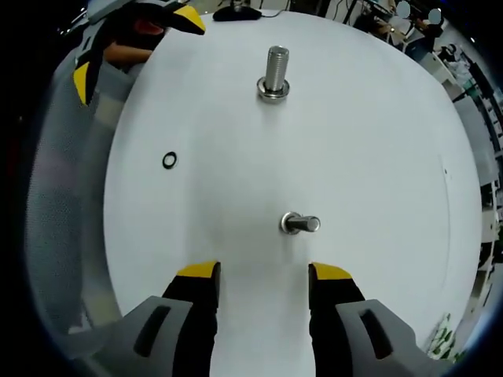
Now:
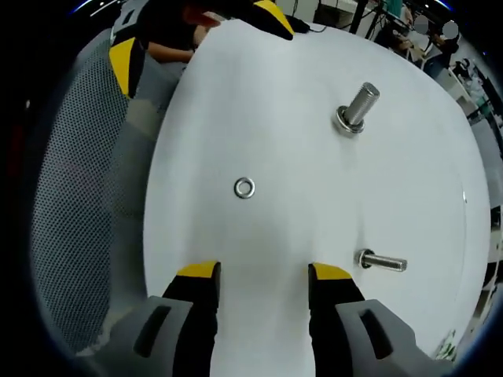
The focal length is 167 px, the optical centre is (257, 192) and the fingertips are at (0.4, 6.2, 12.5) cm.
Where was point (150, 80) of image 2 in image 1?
[110, 85]
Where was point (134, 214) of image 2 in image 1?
[96, 197]
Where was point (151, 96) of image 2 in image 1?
[114, 97]
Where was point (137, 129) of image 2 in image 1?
[102, 125]
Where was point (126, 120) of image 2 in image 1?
[95, 118]
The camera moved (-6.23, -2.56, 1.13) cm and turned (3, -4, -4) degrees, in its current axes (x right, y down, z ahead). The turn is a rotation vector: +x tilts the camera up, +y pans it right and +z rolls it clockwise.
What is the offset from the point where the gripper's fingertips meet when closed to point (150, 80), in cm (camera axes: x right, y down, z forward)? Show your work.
Same point in image 1: (110, 85)
Lens distortion: too large to triangulate
Estimated depth ≈ 15.7 cm
Right of the camera ≈ -14.8 cm
Down from the camera ≈ -15.5 cm
Offset = (right, down, depth) - fingertips = (-14.8, -15.5, 15.7) - (0.4, 6.2, 12.5) = (-15.2, -21.7, 3.2) cm
Between the fingers? no
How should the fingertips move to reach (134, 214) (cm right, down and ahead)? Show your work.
Same point in image 1: (96, 197)
Lens distortion: too large to triangulate
Estimated depth ≈ 15.7 cm
Right of the camera ≈ -14.5 cm
Down from the camera ≈ 2.6 cm
Offset = (right, down, depth) - fingertips = (-14.5, 2.6, 15.7) - (0.4, 6.2, 12.5) = (-14.9, -3.6, 3.2) cm
Between the fingers? no
